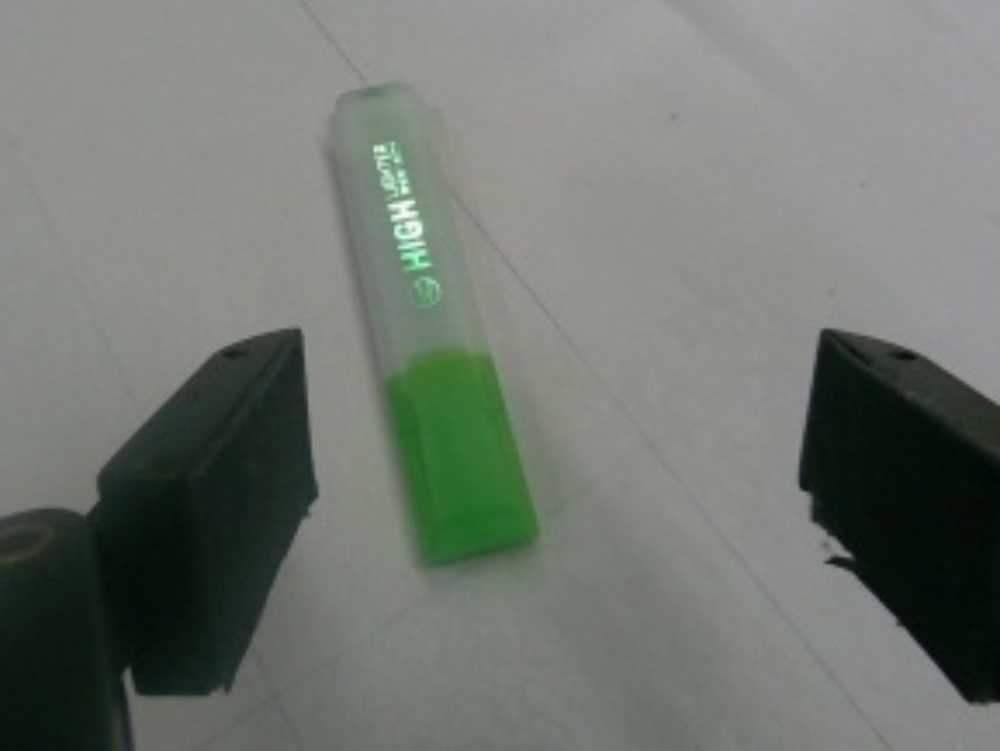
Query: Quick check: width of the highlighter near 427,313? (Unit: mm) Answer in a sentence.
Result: The span of the highlighter near 427,313 from edge to edge is 24 mm.
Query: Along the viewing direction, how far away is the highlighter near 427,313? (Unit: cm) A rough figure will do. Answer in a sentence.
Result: The estimated depth of the highlighter near 427,313 from the camera is 16 cm.
